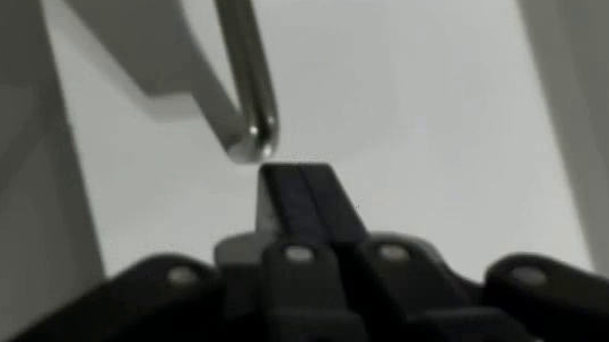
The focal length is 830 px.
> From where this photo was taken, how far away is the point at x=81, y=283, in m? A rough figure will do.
0.26
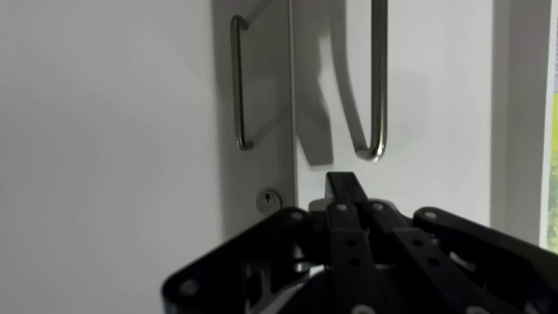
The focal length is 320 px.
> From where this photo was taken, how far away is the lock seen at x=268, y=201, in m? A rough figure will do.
0.29
